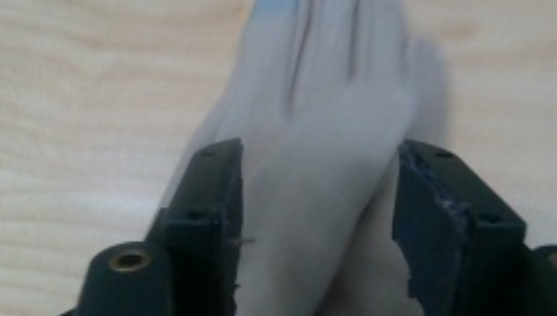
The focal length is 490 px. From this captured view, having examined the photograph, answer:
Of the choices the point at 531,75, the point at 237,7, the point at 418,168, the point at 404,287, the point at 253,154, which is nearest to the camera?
the point at 418,168

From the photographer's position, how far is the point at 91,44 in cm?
20.3

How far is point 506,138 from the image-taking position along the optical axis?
0.157 m

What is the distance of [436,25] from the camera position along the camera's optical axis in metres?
0.188

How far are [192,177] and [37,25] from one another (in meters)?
0.167

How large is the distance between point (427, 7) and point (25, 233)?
6.59 inches

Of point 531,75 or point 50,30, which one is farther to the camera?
point 50,30

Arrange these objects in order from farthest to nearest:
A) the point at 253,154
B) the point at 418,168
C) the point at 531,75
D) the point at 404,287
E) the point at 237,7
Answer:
the point at 237,7, the point at 531,75, the point at 253,154, the point at 404,287, the point at 418,168

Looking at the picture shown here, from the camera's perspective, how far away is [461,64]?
17.6cm

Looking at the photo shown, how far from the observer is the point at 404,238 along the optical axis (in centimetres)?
9.7

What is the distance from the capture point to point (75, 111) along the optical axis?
0.600ft

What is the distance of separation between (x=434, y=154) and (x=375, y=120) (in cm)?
5.0

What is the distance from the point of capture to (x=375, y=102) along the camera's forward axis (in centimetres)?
15.2

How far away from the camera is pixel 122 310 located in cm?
6.0

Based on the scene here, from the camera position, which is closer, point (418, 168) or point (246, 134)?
point (418, 168)

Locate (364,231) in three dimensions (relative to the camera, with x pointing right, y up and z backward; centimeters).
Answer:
(2.3, -1.9, -13.0)

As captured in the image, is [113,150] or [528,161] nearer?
[528,161]

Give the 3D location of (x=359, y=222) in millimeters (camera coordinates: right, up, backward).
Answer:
(22, -17, -132)

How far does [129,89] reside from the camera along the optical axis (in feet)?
0.613

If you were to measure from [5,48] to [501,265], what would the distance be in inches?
8.33

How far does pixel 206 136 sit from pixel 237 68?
1.17 inches

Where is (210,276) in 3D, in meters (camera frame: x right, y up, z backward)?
(-0.010, -0.018, -0.075)

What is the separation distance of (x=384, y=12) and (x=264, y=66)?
5.0cm
